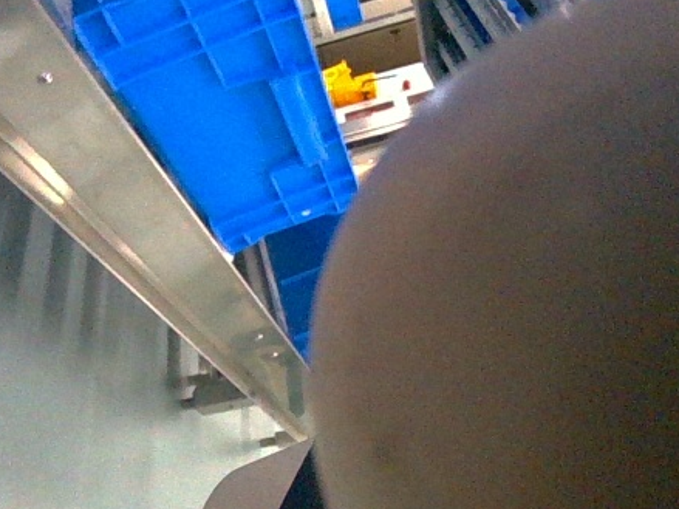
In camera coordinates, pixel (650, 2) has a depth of 64 mm.
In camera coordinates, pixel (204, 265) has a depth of 553 mm.
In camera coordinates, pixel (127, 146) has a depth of 442 mm.
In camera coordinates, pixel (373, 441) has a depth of 65 mm.
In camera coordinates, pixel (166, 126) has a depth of 513 mm.
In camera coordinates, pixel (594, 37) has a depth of 64 mm.
